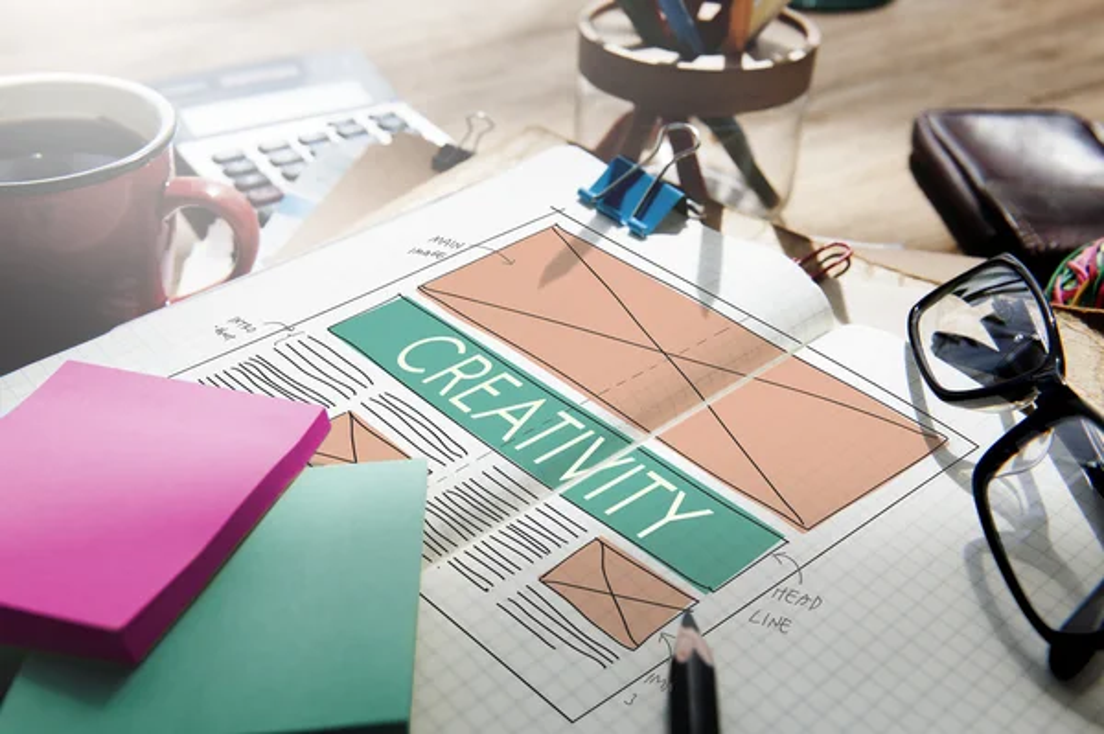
From the image, the width of the eyeglasses lens near 985,332 is estimated at 44 mm.
The camera is separated from the eyeglasses lens near 985,332 by 597 mm.
The camera is separated from the black eyeglasses by 532 mm.
The actual distance between the black eyeglasses near 1035,455 and the eyeglasses lens near 985,332 is close to 76 mm.
